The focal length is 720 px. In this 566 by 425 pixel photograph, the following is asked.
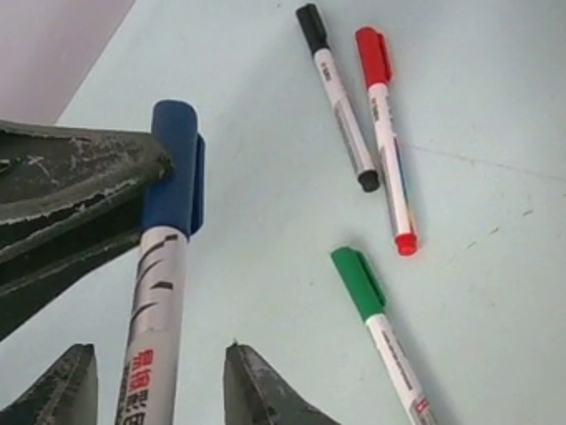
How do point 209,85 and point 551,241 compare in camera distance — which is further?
point 209,85

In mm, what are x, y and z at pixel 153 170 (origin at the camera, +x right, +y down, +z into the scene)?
(-29, -9, 158)

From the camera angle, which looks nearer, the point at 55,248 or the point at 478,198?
the point at 55,248

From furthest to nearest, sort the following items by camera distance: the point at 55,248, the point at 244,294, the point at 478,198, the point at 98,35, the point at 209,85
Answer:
the point at 98,35 > the point at 209,85 > the point at 244,294 > the point at 478,198 > the point at 55,248

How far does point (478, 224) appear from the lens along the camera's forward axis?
0.35m

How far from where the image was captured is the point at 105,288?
0.45m

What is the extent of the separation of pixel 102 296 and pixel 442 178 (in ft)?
0.72

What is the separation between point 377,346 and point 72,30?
0.41 meters

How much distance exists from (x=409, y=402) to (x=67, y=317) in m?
0.24

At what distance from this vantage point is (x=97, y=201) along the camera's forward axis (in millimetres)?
155

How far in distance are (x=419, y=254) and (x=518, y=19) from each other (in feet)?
0.43

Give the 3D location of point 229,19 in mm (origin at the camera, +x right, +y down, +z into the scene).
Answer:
(-39, -131, 503)

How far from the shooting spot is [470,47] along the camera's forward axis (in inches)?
15.58

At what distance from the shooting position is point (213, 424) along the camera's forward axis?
0.36 meters

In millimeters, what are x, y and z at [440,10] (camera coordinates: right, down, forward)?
(82, -108, 416)

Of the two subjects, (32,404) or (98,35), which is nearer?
(32,404)

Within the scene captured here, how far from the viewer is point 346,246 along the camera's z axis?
37.6 cm

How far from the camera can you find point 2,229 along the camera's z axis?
0.484ft

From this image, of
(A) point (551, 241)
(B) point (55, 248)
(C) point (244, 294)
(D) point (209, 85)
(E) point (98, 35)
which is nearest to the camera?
(B) point (55, 248)

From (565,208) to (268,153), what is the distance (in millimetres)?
166

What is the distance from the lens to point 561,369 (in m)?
0.30

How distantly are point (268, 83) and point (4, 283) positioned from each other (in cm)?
31.9

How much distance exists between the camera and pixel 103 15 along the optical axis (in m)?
0.61
